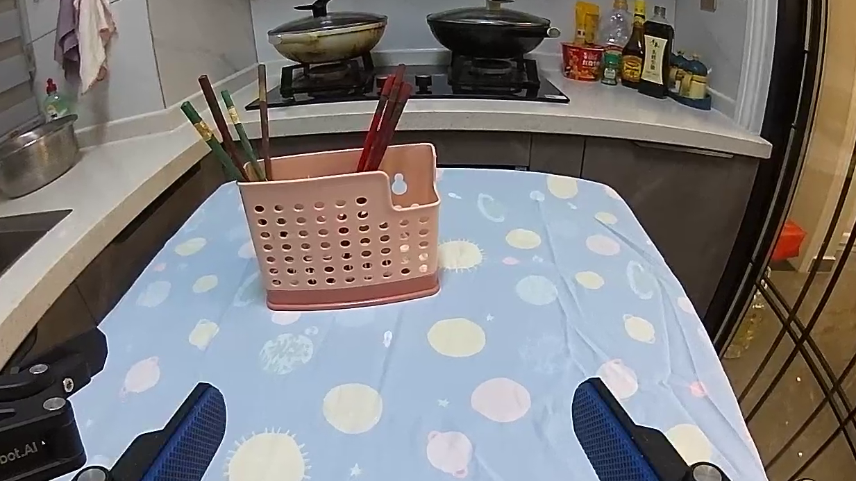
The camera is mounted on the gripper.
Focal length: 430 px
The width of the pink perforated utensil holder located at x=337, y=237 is 16.7 centimetres.
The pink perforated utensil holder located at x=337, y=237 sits 37.2 centimetres from the camera.
